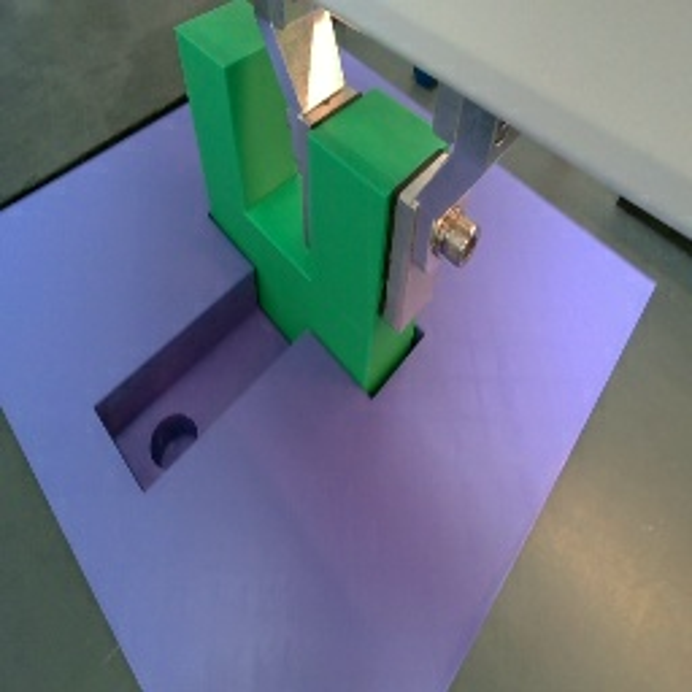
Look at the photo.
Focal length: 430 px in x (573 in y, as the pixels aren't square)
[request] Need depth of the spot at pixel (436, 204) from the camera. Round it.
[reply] That's 11 centimeters.
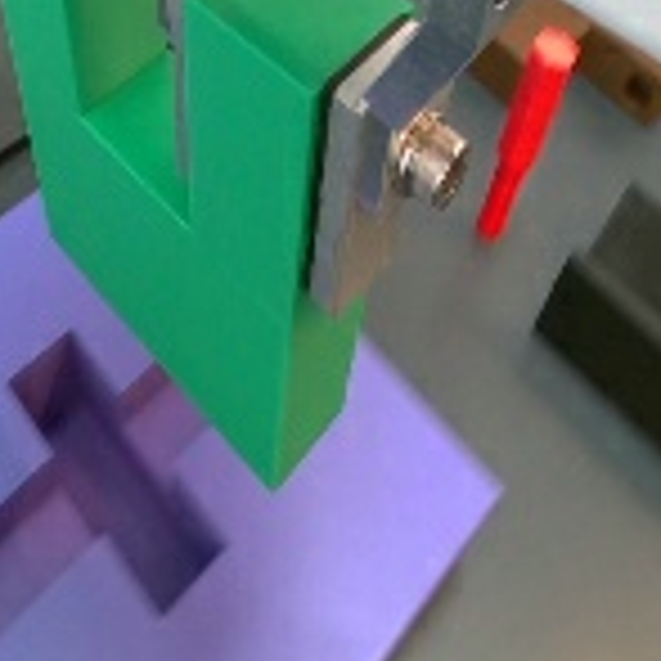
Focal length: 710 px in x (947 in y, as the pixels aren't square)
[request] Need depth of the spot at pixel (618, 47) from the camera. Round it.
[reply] That's 51 centimeters.
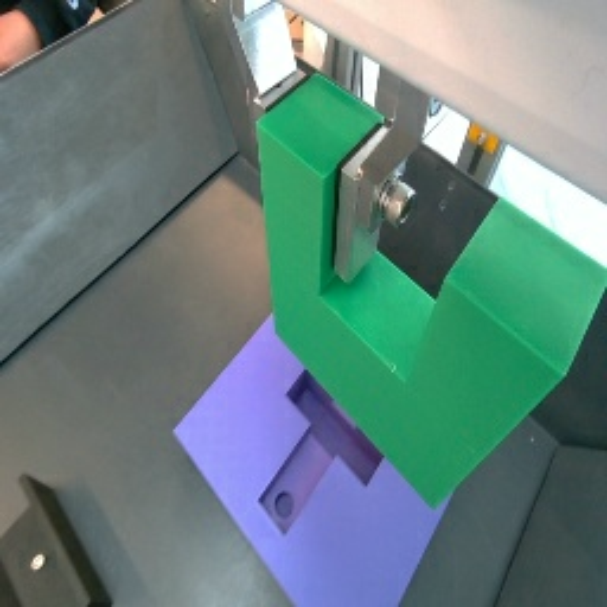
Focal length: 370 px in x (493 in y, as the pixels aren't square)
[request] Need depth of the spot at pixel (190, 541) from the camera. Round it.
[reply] That's 38 centimeters.
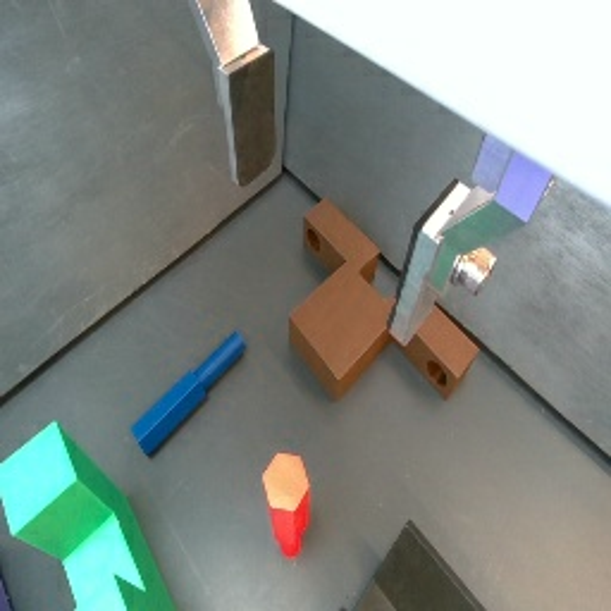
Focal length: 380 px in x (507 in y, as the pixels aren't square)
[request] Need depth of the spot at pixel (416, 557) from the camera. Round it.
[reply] That's 23 centimeters.
